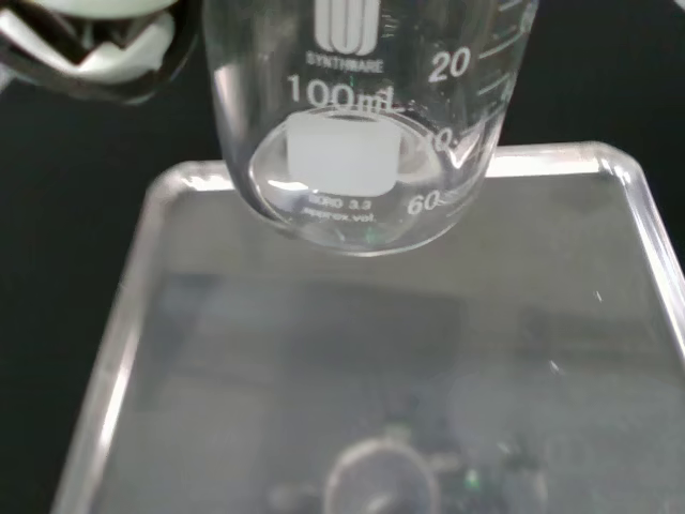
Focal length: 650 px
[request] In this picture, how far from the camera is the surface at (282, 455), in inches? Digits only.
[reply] 7.6
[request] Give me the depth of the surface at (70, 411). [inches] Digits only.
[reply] 8.5
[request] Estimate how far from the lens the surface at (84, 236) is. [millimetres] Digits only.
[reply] 269
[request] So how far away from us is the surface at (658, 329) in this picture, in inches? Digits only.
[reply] 8.2
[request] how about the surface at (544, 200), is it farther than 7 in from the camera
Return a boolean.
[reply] true
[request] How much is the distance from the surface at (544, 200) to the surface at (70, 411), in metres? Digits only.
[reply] 0.183
